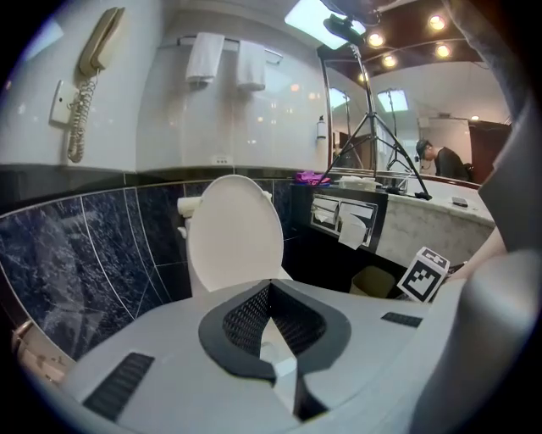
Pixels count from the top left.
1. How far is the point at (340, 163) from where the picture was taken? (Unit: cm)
It's roughly 90.1 centimetres from the lens.
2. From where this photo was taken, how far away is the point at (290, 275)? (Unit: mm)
The depth is 982 millimetres.
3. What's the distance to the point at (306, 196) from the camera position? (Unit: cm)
That's 67.5 centimetres.
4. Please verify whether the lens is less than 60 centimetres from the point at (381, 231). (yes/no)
yes
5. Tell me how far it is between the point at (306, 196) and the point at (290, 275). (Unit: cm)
Around 66.9 centimetres, point to point.
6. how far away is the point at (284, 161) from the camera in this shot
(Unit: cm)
Maybe 72.3 centimetres.
